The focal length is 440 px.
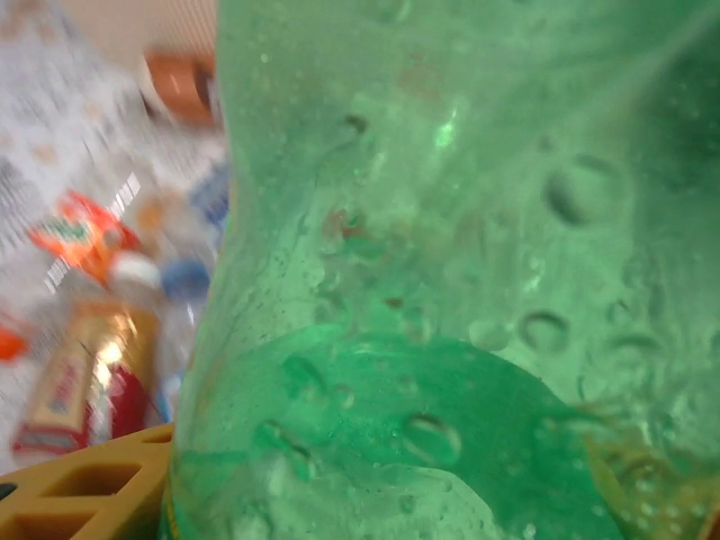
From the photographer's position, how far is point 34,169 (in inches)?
15.10

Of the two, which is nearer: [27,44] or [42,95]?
[42,95]

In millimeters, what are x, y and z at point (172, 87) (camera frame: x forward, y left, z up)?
(346, 144, 144)

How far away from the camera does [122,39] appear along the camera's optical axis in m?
0.38

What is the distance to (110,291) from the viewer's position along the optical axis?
28.6cm

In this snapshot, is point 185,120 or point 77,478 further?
point 185,120

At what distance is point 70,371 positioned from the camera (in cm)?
24.8

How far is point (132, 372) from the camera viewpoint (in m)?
0.26

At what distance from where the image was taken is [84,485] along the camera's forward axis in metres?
0.07

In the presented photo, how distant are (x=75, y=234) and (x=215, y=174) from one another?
0.322 ft

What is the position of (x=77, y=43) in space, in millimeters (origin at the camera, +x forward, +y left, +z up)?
(451, 286, 233)

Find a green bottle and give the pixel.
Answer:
(450, 281)

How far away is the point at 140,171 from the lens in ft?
1.25

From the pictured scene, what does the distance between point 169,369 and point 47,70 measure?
1.139 feet

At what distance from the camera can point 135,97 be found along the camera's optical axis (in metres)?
0.42

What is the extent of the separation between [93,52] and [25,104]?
0.276 ft

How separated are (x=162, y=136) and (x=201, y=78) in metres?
0.08

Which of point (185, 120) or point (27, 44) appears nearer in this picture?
point (185, 120)
